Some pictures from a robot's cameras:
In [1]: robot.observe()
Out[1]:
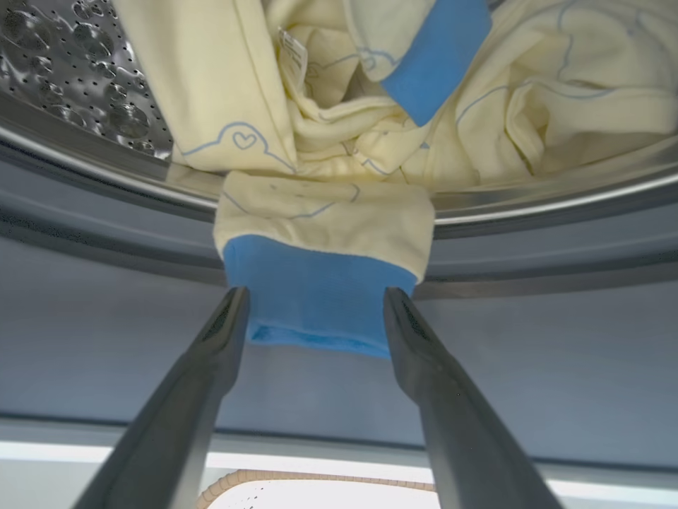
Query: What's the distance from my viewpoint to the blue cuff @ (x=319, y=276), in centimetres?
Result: 13.0 cm.
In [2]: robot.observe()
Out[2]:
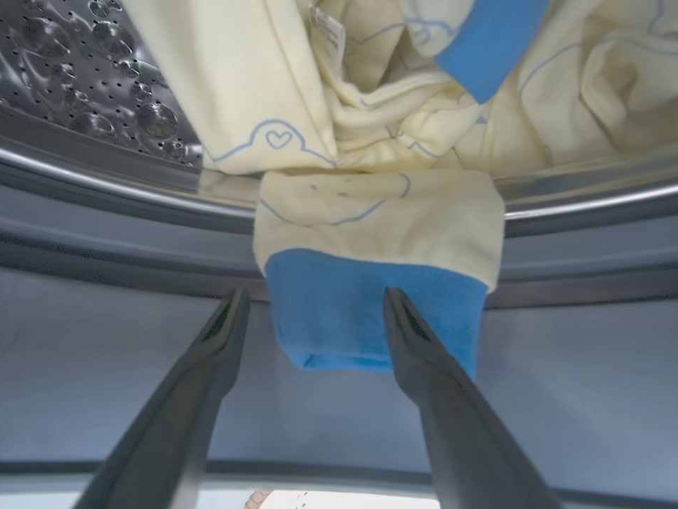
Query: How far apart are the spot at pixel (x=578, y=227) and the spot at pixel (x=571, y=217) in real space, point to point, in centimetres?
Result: 0.5 cm.
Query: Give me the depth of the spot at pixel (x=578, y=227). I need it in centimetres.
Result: 12.9 cm.
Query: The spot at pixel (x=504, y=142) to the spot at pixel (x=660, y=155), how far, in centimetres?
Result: 5.8 cm.
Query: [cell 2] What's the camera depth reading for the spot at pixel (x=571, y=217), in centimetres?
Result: 13.1 cm.
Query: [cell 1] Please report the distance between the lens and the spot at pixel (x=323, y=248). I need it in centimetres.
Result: 13.2 cm.
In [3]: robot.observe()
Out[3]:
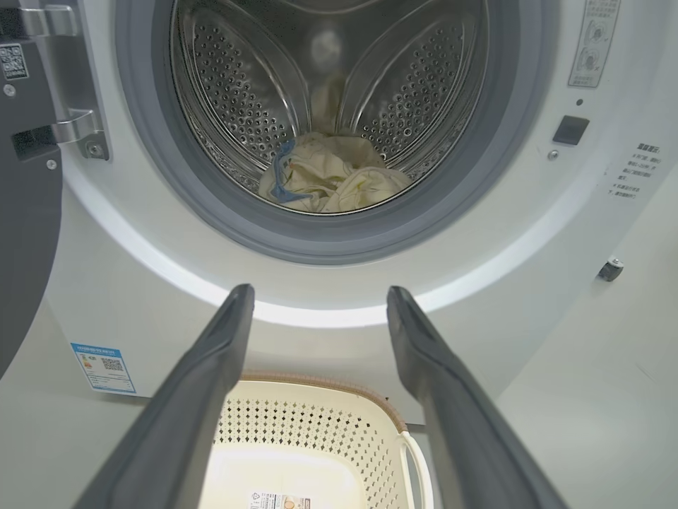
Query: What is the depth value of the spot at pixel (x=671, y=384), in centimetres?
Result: 73.9 cm.
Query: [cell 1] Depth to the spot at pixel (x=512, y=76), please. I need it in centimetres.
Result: 17.1 cm.
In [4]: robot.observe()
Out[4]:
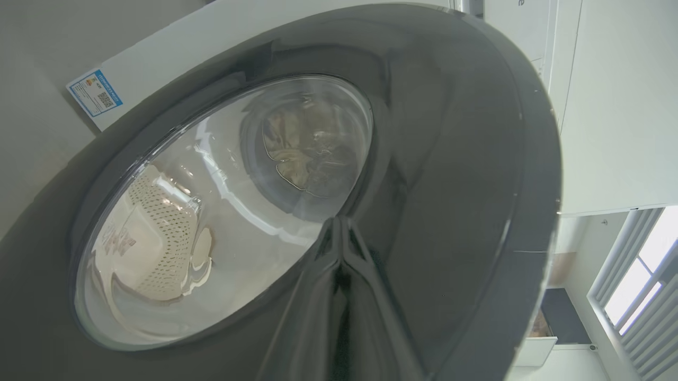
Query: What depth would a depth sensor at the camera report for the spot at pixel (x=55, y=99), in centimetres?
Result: 49.7 cm.
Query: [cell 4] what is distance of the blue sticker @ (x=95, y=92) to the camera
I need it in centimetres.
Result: 51.4 cm.
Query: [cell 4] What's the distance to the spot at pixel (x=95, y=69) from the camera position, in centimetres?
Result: 54.4 cm.
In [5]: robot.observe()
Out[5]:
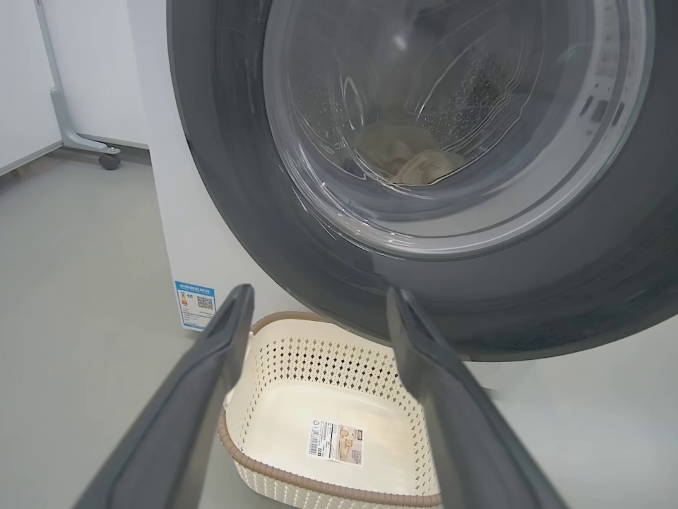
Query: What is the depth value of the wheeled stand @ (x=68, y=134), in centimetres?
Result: 109.4 cm.
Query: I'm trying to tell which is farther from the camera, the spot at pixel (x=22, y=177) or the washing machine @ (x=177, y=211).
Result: The spot at pixel (x=22, y=177).
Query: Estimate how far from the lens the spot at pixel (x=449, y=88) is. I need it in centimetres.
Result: 36.8 cm.
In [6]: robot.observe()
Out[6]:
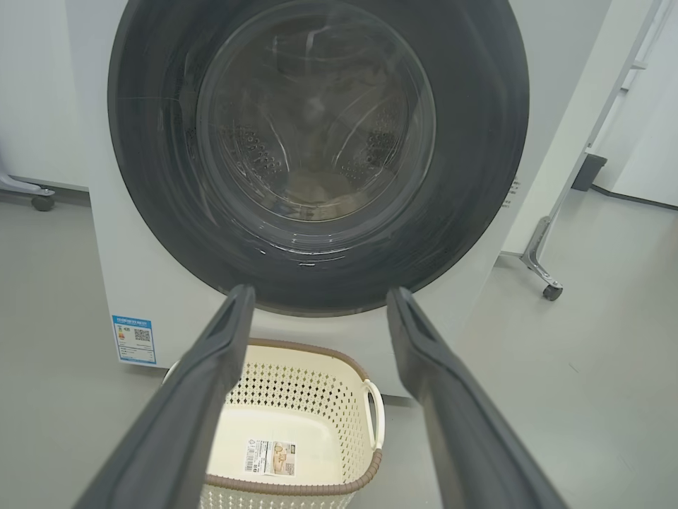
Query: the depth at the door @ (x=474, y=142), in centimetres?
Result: 41.4 cm.
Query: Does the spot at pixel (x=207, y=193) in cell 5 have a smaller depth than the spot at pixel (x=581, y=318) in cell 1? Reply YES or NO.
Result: NO.
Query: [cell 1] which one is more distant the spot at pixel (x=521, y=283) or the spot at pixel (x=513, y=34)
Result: The spot at pixel (x=513, y=34).
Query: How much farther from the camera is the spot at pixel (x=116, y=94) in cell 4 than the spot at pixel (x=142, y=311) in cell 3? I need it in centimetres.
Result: 10.2 cm.
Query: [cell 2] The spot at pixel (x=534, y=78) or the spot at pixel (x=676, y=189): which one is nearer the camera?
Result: The spot at pixel (x=676, y=189).
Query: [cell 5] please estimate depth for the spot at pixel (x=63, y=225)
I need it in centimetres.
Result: 85.2 cm.
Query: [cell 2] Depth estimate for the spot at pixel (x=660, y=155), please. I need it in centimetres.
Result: 12.3 cm.
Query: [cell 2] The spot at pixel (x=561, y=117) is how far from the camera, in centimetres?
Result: 14.9 cm.
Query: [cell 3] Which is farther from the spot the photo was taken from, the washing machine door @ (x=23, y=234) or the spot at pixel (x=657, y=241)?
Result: The spot at pixel (x=657, y=241).
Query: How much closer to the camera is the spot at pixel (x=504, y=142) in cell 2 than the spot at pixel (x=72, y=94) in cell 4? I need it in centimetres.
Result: 36.2 cm.
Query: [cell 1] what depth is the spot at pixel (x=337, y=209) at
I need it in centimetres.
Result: 14.2 cm.
